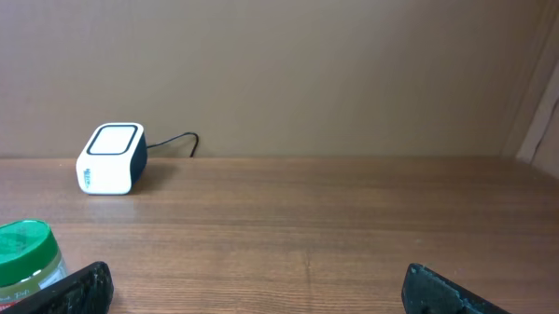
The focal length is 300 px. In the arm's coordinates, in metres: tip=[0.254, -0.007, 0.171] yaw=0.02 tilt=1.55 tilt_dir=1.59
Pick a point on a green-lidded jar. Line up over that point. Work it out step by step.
Green-lidded jar: pixel (12, 260)
Where the gripper would land: below the picture
Error right in the picture ≈ -0.205 m
Error up in the picture ≈ 0.119 m
Picture right, in the arm's axes = (cos(yaw), sin(yaw)) = (cos(0.02), sin(0.02)) = (1.000, 0.020)
Picture up, in the arm's axes = (-sin(yaw), cos(yaw)) = (-0.020, 1.000)
Move = error right * picture right + error up * picture up = -0.205 * (1.000, 0.020) + 0.119 * (-0.020, 1.000) = (-0.207, 0.115) m
Target = tip + move = (0.254, -0.007) + (-0.207, 0.115) = (0.047, 0.108) m
Length of the move = sqrt((-0.207)^2 + 0.115^2) = 0.237 m
Lined up to begin with (within 0.02 m)? 0.237 >= 0.02, so no
